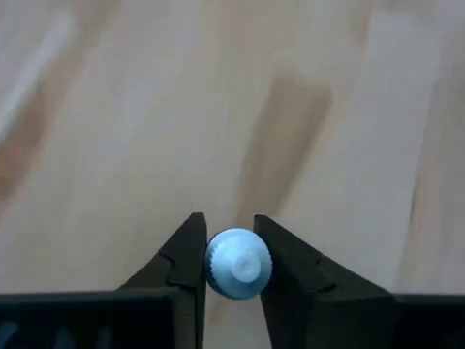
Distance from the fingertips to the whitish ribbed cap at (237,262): 4 cm.
